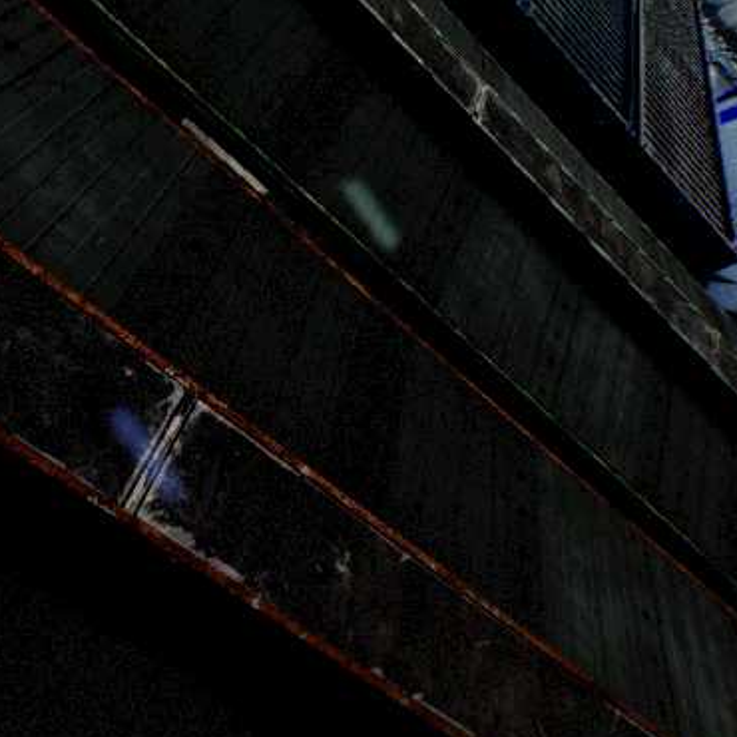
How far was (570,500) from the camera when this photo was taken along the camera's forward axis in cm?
418

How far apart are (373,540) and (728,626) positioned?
11.7 feet

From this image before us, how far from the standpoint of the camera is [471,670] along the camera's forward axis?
2.71m

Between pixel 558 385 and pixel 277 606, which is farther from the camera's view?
pixel 558 385

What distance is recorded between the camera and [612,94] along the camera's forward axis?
9.95 metres

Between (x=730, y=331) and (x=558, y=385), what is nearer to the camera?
(x=558, y=385)

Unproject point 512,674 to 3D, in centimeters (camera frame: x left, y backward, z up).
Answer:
(-56, -286, -125)

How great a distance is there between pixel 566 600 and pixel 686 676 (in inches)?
44.8

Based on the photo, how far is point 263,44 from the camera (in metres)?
3.54

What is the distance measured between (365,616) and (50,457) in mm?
1278

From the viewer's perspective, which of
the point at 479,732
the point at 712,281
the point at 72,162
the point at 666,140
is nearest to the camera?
the point at 72,162

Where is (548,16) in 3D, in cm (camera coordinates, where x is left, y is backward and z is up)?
(-255, -933, 511)

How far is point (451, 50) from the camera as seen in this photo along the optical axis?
179 inches

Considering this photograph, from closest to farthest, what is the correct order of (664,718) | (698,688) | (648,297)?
1. (664,718)
2. (698,688)
3. (648,297)

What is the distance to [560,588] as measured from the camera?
3.66 meters

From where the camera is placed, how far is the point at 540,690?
295 centimetres

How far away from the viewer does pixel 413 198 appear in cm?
406

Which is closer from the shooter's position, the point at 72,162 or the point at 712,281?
the point at 72,162

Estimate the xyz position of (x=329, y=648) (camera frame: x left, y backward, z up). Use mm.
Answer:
(151, -2271, -950)

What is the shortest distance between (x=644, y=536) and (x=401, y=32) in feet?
12.2

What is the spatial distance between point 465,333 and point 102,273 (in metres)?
2.39

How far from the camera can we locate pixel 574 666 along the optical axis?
3.14 metres

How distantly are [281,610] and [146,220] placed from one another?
1.64 m
